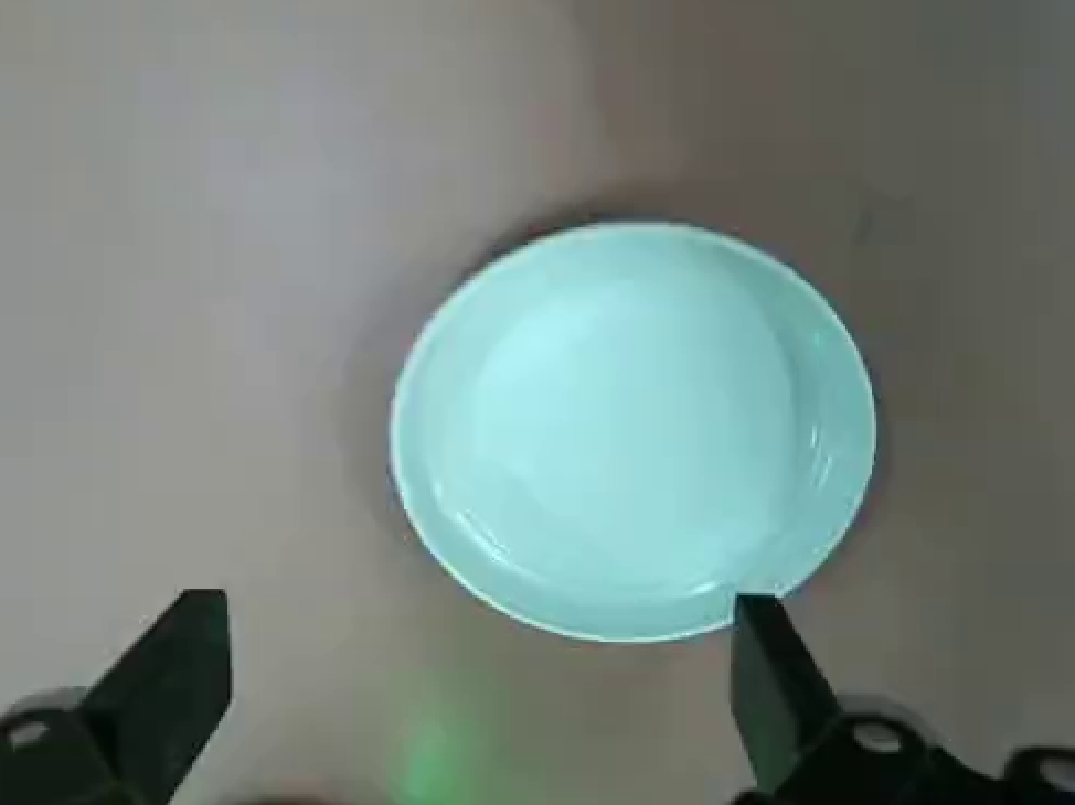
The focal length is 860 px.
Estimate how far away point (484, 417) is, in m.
0.36
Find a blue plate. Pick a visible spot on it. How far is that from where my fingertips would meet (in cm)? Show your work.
Where the fingertips would meet: pixel (486, 605), depth ≈ 15.6 cm
Blue plate: pixel (632, 415), depth ≈ 35.8 cm
Ahead = object depth - fingertip depth = 35.8 - 15.6 = 20.2 cm
Right of the fingertips ≈ 5.0 cm
Down from the fingertips ≈ -1.4 cm
Total distance = √(ahead² + right² + down²) = √(20.2² + 5.0² + (-1.4)²) = 20.9 cm
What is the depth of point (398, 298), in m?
0.35
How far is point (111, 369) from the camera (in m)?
0.36
